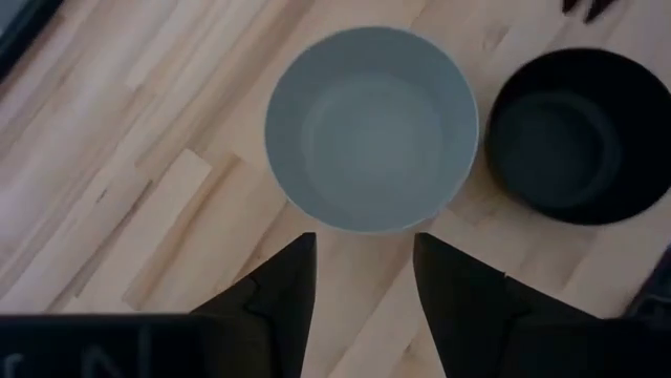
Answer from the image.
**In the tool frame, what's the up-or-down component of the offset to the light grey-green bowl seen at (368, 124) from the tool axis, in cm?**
up by 0.3 cm

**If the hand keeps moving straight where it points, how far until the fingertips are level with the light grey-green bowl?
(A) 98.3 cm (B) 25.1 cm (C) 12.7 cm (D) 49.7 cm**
(B)

